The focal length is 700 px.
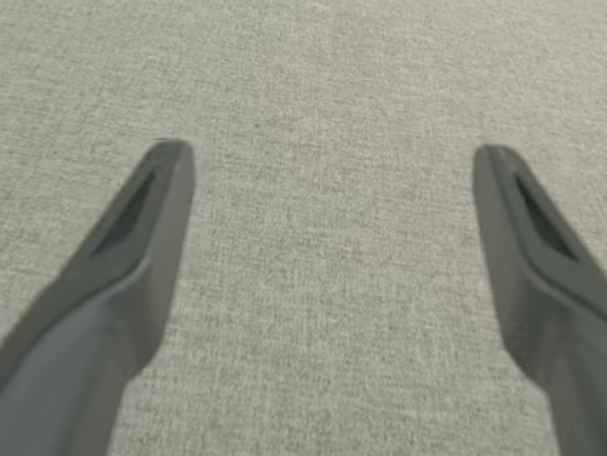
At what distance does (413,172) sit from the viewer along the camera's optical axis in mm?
247

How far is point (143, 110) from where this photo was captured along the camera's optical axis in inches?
9.65

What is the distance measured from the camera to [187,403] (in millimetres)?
180

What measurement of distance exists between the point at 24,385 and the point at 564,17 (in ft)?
1.213

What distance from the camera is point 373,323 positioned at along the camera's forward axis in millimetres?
204

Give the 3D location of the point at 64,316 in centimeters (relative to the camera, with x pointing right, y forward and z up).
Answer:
(-2.6, 7.7, -0.9)

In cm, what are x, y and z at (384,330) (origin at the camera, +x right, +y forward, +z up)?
(2.3, 20.3, -2.9)

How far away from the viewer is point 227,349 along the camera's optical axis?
19.1 cm

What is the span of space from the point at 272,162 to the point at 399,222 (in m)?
0.048

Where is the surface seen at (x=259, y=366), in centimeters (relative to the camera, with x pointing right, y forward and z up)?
(-1.1, 19.0, -3.6)

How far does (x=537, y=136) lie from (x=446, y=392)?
126 mm

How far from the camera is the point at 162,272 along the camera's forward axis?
88 mm

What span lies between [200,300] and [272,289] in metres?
0.021

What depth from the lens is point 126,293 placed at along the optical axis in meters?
0.081

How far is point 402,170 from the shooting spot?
0.812 ft

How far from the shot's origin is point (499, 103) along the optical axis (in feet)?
0.944

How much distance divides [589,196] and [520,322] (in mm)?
189
